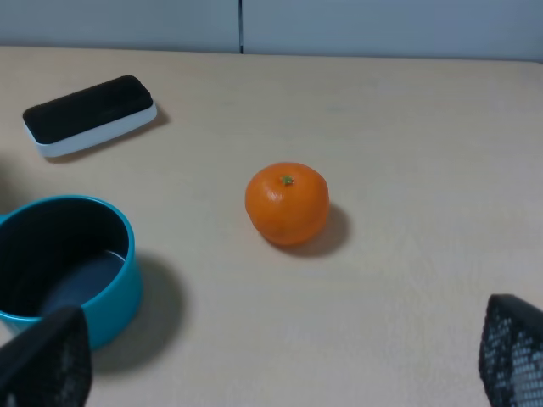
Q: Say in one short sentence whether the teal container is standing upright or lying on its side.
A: The teal container is standing upright.
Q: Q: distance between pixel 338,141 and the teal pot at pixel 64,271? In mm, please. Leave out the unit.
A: 286
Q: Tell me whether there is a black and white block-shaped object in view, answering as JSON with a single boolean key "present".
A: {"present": true}
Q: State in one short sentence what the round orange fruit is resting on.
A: The orange fruit is resting on a light beige tabletop.
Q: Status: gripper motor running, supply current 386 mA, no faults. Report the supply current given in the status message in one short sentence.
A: The supply current is 386 mA.
